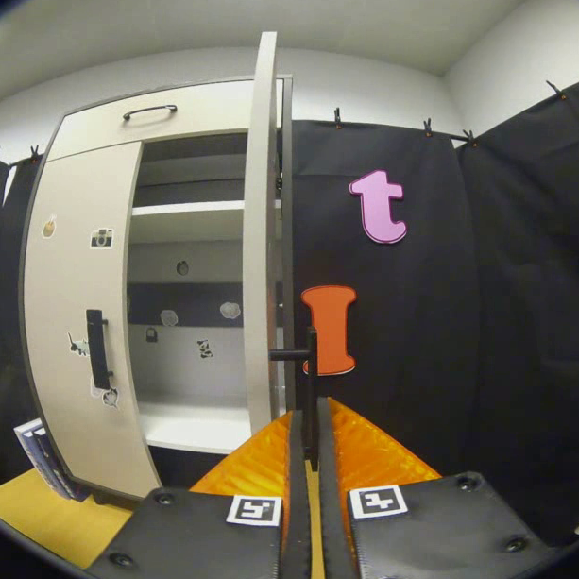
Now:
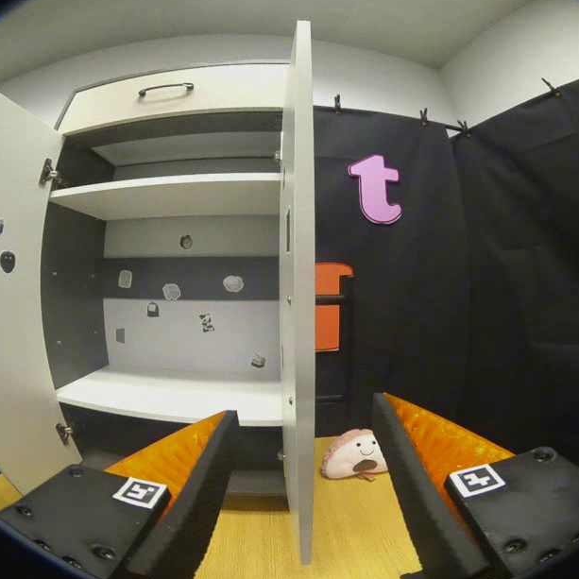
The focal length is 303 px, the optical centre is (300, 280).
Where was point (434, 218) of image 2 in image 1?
[440, 235]
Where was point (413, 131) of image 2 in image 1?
[416, 144]
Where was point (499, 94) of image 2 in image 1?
[504, 100]
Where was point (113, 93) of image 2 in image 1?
[99, 118]
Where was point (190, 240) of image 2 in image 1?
[186, 266]
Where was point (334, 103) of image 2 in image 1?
[334, 117]
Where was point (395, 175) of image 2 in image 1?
[398, 191]
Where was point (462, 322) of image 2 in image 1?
[471, 342]
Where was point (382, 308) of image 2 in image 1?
[387, 330]
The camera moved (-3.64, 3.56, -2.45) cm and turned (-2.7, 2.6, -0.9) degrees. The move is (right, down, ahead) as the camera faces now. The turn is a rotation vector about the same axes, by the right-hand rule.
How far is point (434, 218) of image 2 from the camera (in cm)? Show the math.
Same point in image 1: (440, 235)
Lens distortion: too large to triangulate
Depth ≈ 98.9 cm
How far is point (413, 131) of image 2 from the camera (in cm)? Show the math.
Same point in image 1: (416, 144)
Lens distortion: too large to triangulate
Depth ≈ 101.8 cm
